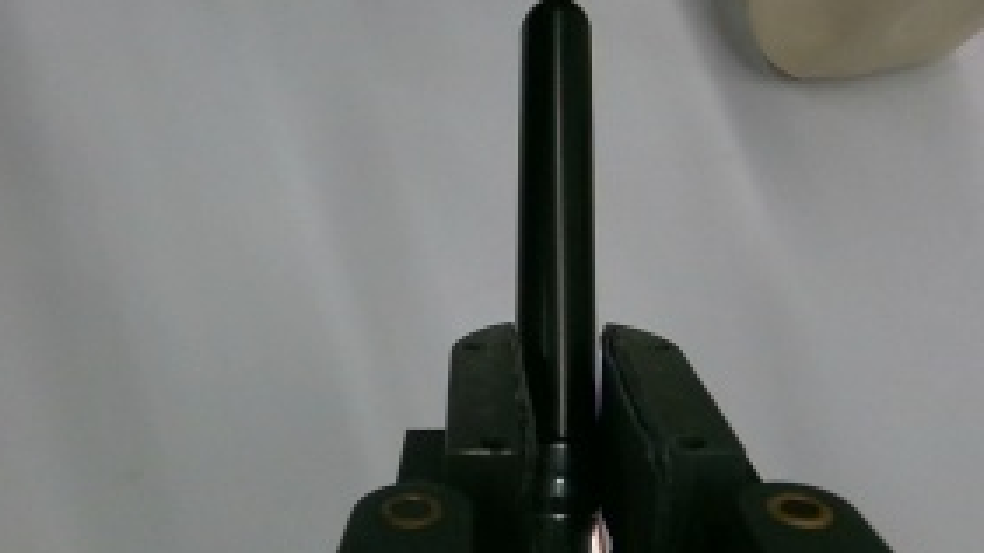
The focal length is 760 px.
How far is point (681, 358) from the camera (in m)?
0.093
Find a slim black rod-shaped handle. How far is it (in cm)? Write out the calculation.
Location: (551, 302)
Edges: (555, 1), (555, 442)
Span in pixels = 442 - 1 = 441 px
Actual span ≈ 5.7 cm
Distance = focal length · actual span / span in pixels = 760 · 5.7 / 441 = 9.8 cm
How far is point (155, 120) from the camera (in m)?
0.243
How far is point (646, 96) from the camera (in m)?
0.260
